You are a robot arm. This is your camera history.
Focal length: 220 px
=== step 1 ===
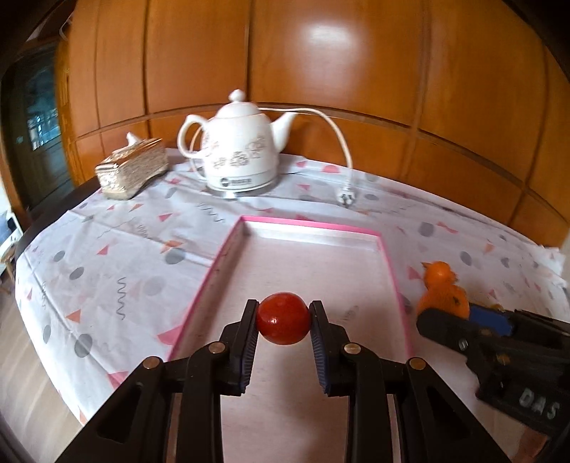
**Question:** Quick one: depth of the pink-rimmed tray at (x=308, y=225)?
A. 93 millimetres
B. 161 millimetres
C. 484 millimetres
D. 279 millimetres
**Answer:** D

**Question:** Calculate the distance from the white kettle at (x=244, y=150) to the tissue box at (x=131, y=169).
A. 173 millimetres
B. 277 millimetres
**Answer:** B

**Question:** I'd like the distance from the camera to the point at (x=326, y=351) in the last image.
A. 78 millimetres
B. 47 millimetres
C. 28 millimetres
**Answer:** A

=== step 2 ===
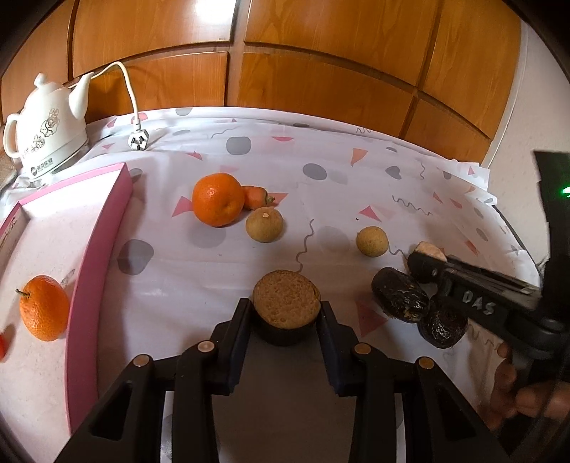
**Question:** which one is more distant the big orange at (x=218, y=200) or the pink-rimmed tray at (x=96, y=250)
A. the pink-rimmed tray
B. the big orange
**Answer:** B

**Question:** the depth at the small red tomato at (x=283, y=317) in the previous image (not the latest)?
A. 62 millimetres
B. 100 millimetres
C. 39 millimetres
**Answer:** B

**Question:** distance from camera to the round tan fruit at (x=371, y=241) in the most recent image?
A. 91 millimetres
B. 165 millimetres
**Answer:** B

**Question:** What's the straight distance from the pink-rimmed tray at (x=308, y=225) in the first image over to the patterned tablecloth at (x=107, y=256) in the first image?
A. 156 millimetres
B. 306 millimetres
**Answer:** B

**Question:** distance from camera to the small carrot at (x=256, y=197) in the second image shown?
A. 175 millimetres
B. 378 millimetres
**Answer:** A

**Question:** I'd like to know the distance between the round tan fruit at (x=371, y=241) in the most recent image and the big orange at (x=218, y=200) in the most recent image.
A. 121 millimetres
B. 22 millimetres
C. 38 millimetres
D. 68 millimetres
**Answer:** A

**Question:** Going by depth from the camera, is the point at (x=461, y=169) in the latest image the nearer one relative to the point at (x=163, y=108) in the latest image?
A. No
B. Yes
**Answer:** A

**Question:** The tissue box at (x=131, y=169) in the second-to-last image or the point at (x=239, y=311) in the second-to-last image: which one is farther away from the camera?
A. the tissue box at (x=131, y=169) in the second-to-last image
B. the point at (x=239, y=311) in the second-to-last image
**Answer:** A

